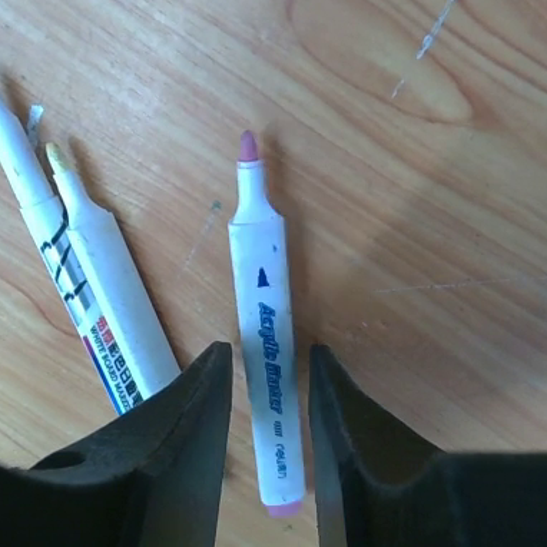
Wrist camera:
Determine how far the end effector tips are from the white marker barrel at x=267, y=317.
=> It measures 1.6 cm.
